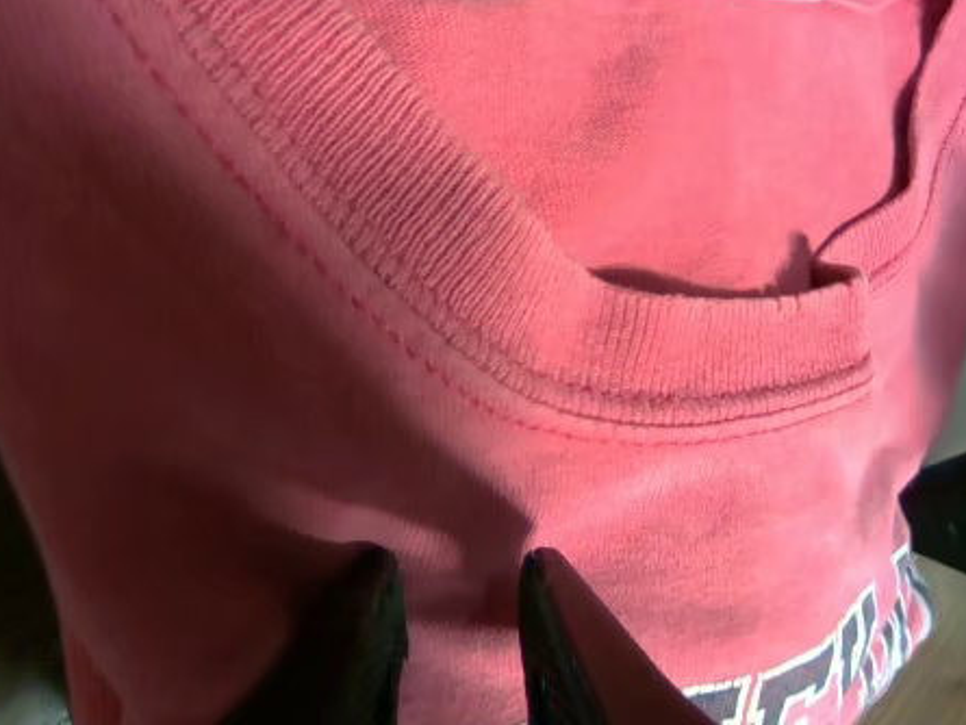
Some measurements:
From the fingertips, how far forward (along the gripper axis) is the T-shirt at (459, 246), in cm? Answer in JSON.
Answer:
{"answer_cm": 2.9}
